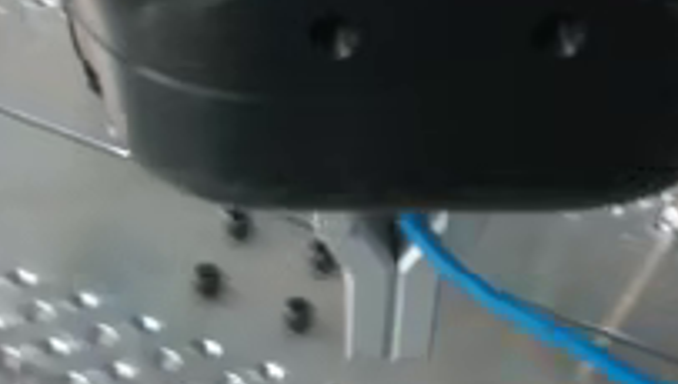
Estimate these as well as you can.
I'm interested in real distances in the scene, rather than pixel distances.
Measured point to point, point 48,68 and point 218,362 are 15 centimeters apart.
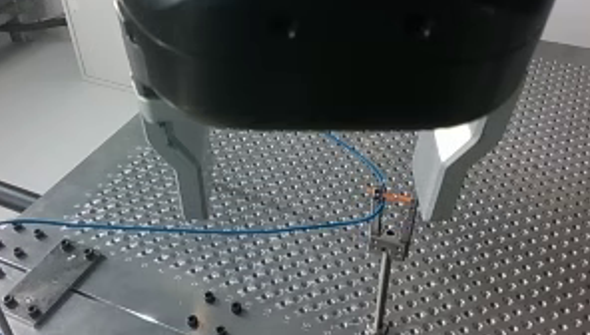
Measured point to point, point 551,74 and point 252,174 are 49 centimeters apart.
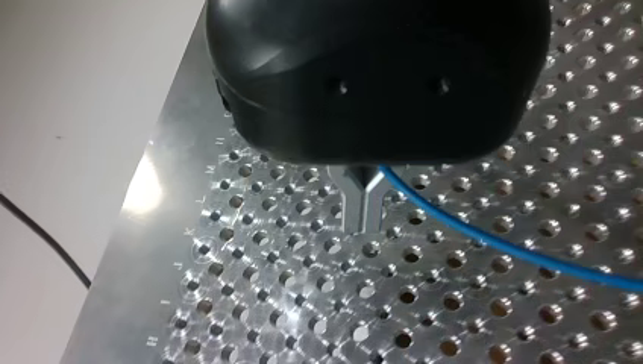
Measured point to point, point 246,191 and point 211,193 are 2 centimeters apart.
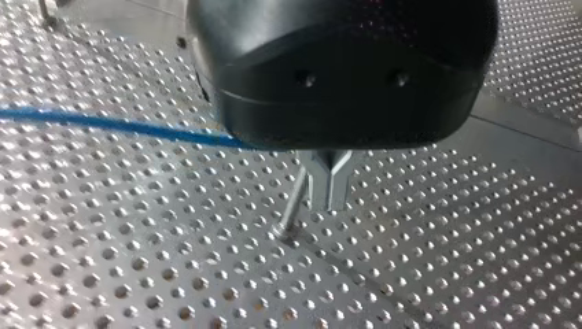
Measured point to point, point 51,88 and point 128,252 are 18 centimeters apart.
